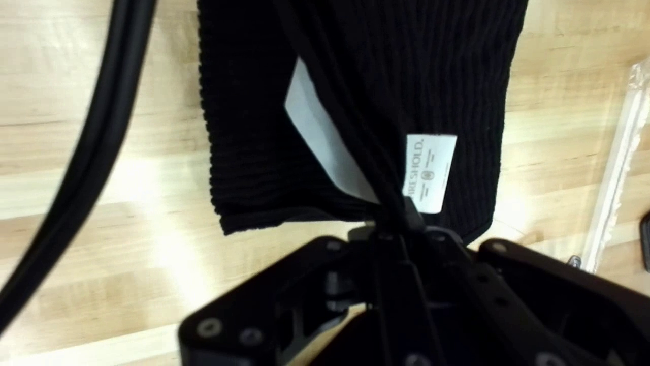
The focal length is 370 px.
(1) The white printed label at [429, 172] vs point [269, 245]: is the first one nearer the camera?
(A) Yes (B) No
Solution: (A) Yes
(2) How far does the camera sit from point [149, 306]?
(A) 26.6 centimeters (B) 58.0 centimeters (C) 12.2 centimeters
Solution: (A) 26.6 centimeters
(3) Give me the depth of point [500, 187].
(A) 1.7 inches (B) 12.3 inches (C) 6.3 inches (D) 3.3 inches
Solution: (B) 12.3 inches
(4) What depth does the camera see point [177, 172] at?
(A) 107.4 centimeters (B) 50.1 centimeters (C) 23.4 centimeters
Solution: (C) 23.4 centimeters
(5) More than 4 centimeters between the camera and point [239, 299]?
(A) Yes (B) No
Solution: (A) Yes
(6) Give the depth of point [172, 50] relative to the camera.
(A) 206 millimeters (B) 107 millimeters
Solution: (A) 206 millimeters
